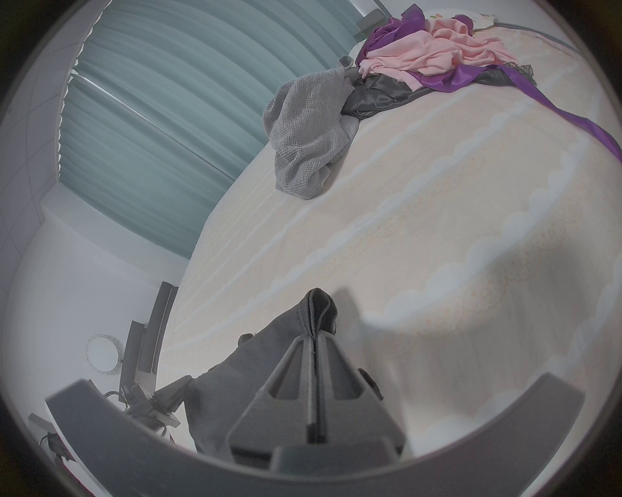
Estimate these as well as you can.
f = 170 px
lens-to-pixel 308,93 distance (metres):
0.184
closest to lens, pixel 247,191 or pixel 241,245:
pixel 241,245
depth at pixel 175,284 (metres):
1.899
